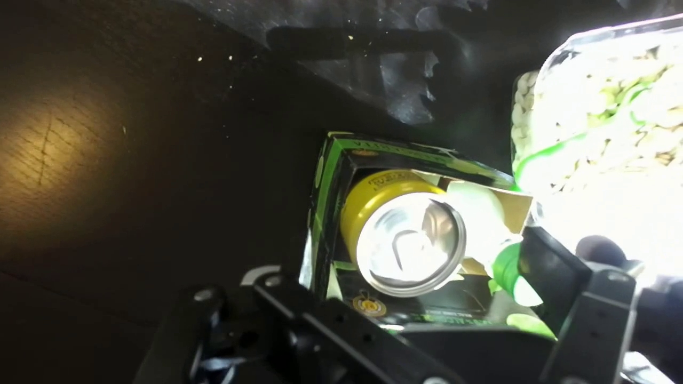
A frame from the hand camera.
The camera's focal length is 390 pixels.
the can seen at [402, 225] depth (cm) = 18.0
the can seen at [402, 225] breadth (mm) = 51
